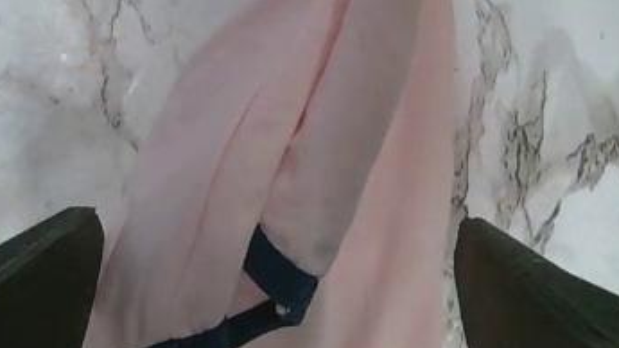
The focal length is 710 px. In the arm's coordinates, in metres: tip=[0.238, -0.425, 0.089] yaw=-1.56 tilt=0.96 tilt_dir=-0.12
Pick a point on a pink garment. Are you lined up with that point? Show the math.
Pink garment: pixel (305, 126)
Where the gripper would land if it went straight down: (270, 236)
Offset right in the image ~ 0.000 m
Offset up in the image ~ 0.019 m
Image right, in the arm's axes = (cos(yaw), sin(yaw)) = (cos(-1.56), sin(-1.56)) = (0.011, -1.000)
Image up, in the arm's axes = (-sin(yaw), cos(yaw)) = (1.000, 0.011)
Move = offset right * image right + offset up * image up = 0.000 * (0.011, -1.000) + 0.019 * (1.000, 0.011) = (0.019, 0.000) m
Target = tip + move = (0.238, -0.425) + (0.019, 0.000) = (0.257, -0.425) m
Length of the move = sqrt(0.019**2 + 0.000**2) = 0.019 m
Lined up (within 0.02 m)? 0.019 < 0.02, so yes
